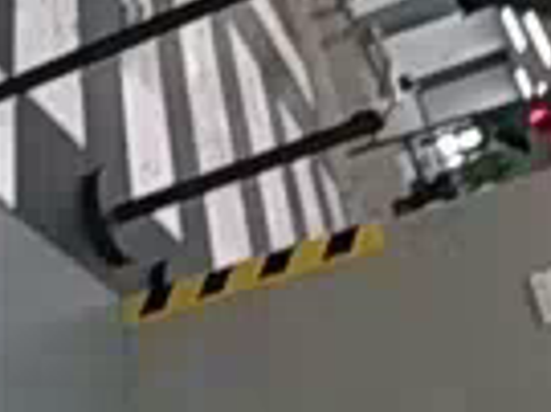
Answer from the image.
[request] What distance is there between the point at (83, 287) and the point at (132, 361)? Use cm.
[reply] About 26.4 centimetres.
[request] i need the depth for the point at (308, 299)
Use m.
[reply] 2.448 metres, roughly.
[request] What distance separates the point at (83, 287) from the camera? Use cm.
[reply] The depth is 243.7 centimetres.
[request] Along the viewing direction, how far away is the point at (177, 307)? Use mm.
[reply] Estimated at 2572 millimetres.
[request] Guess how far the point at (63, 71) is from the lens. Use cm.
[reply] Roughly 211.0 centimetres from the viewpoint.
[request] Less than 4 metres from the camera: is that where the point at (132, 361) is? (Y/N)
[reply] Y
